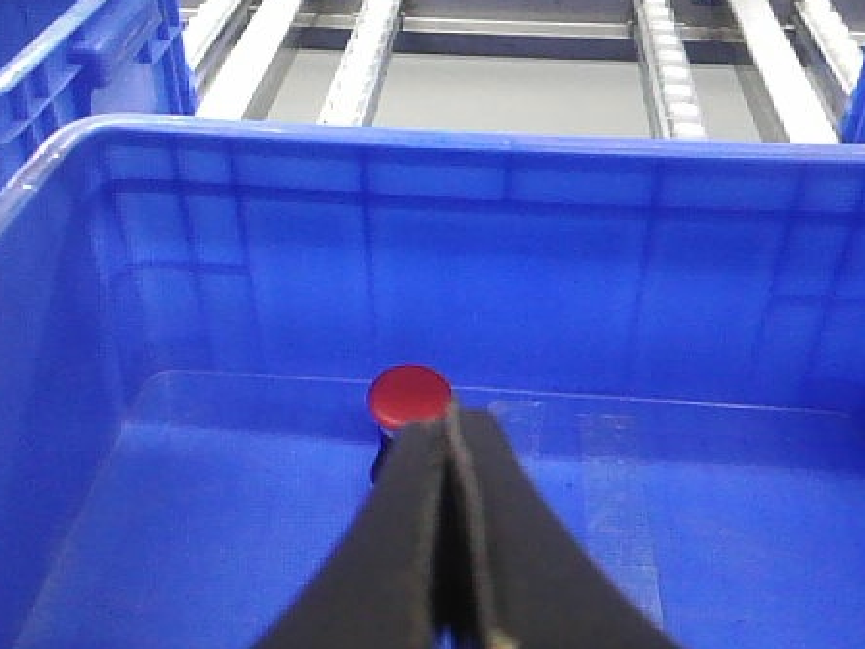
1. State whether the red button at 407,393 appears left or right of the gripper.
left
2. If I'm looking through this camera, how far away is the red button at 407,393? Measure in cm. Just the number.
43
